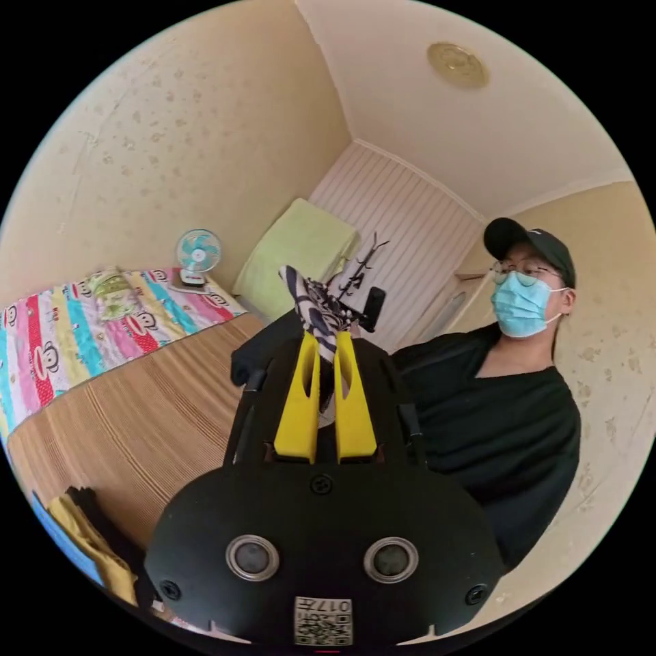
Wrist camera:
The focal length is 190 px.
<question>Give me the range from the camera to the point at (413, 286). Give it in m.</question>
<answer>around 2.454 m</answer>
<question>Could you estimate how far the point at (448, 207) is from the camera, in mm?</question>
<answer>around 2133 mm</answer>
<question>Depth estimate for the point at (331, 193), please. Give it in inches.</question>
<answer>around 92.8 in</answer>
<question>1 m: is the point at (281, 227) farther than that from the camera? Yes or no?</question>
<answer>yes</answer>
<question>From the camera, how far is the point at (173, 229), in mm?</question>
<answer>around 1110 mm</answer>
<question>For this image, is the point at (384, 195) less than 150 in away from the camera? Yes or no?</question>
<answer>yes</answer>
